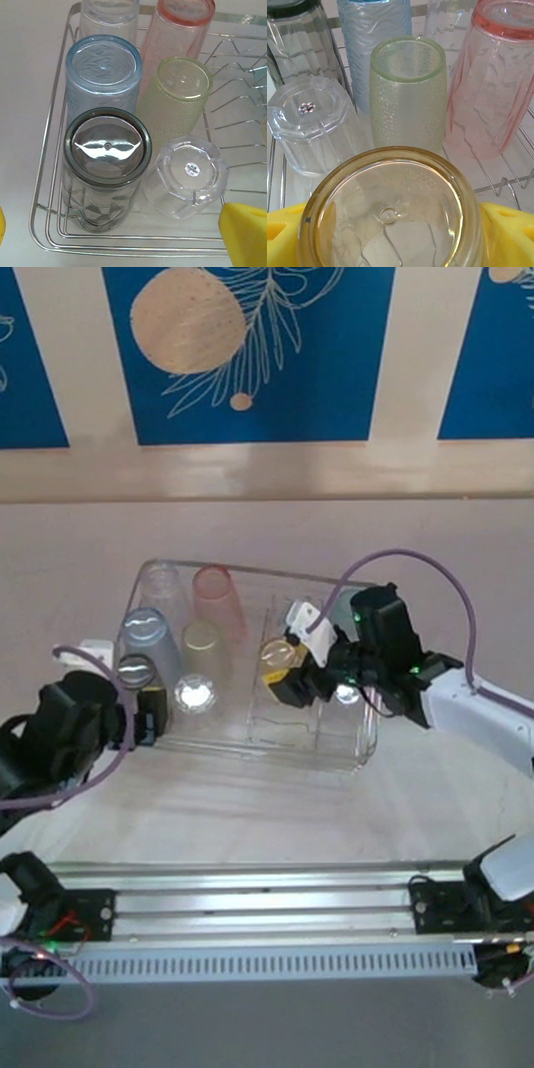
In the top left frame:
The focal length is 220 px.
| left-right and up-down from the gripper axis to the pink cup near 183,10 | Right 74 millimetres / up 89 millimetres |
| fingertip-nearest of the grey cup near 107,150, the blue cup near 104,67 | The grey cup |
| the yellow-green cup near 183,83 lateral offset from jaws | Right 70 millimetres |
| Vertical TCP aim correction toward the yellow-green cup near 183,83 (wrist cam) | Up |
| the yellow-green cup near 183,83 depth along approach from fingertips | 141 millimetres |
